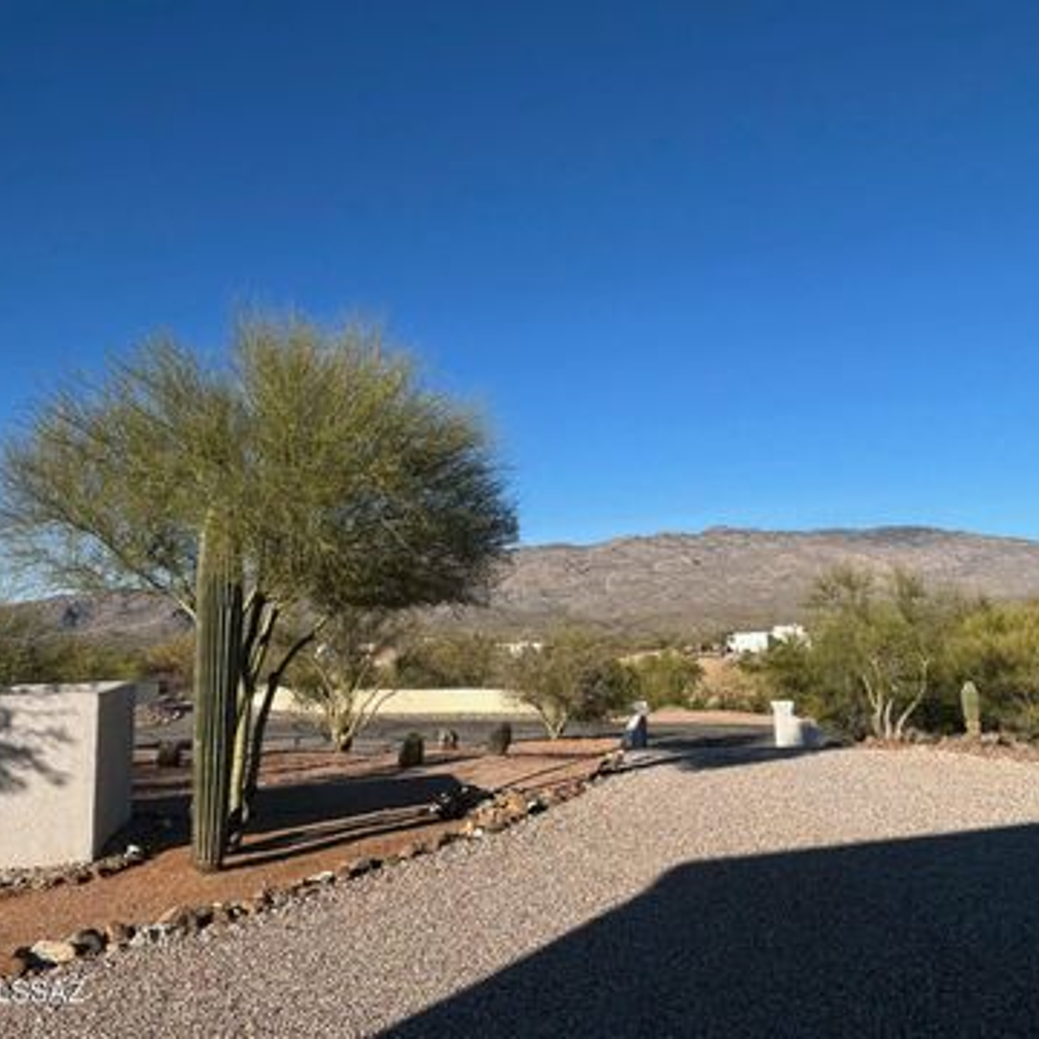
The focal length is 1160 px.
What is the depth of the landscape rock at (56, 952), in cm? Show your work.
Edge pixels: (30, 951), (77, 954)
Actual span ≈ 35.0 cm
Apparent span = √((77 - 30)² + (954 - 951)²) = 47 px
Distance = focal length · actual span / apparent span = 1160 · 35.0 / 47 = 863.8 cm
